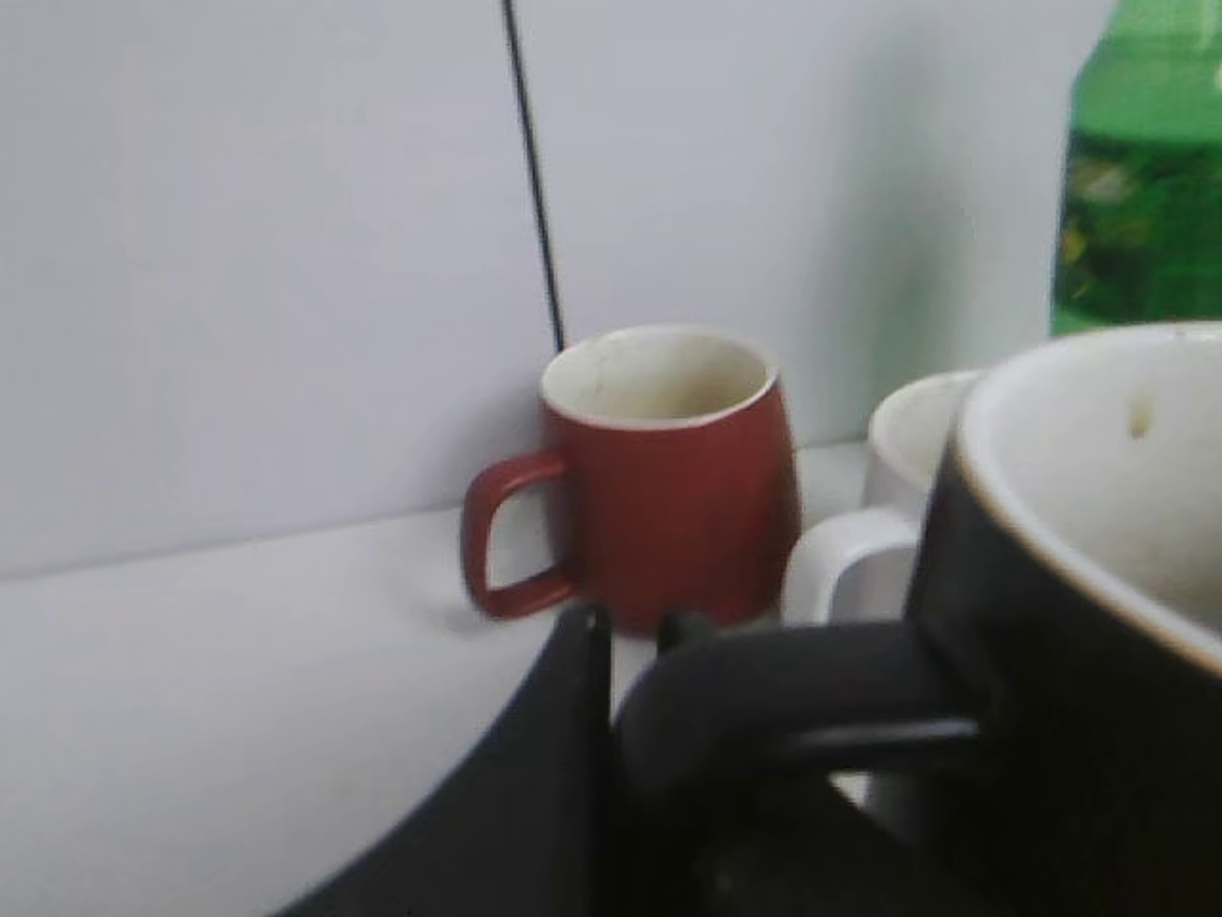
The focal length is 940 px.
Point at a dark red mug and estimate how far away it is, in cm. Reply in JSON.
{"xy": [659, 476], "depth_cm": 28.0}
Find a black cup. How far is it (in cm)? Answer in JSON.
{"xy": [1089, 633], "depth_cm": 6.4}
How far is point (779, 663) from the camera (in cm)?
7.4
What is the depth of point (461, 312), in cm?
36.4
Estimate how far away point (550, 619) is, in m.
0.327
